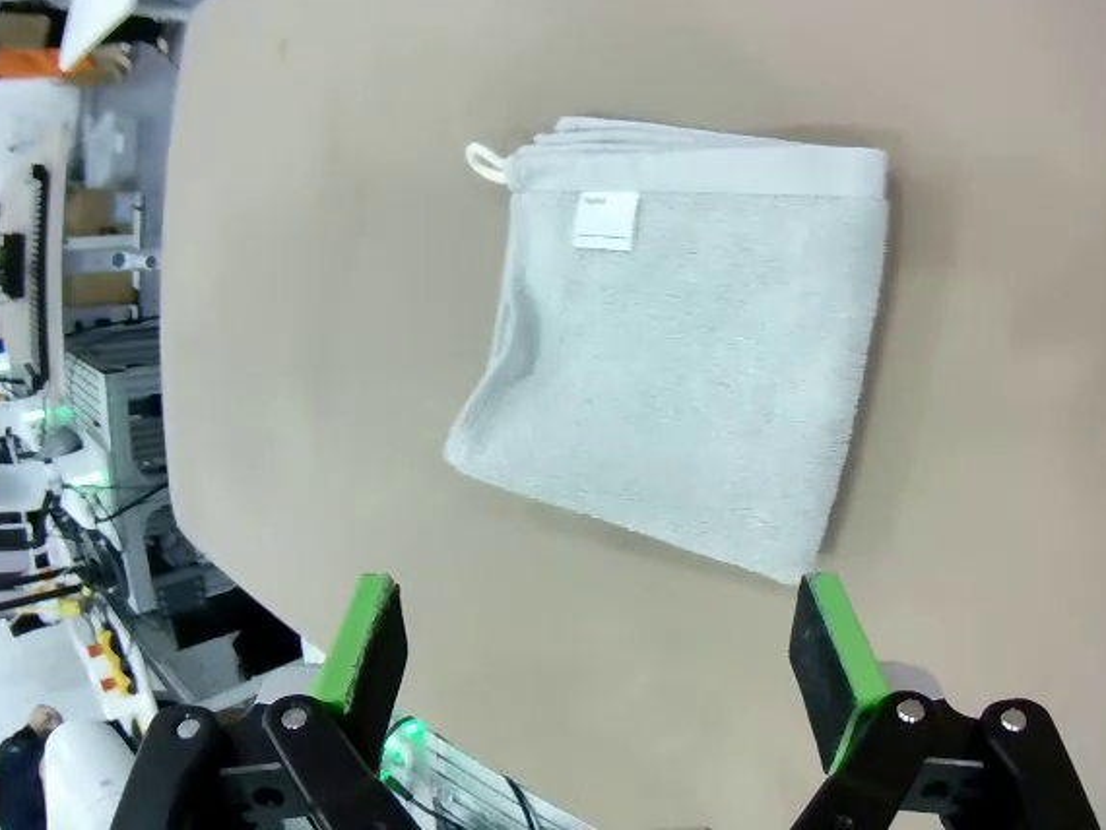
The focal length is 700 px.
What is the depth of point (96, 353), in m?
1.481
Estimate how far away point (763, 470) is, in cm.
28.5
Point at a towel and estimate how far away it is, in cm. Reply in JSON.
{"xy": [682, 355], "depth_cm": 30.3}
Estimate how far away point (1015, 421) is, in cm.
23.3
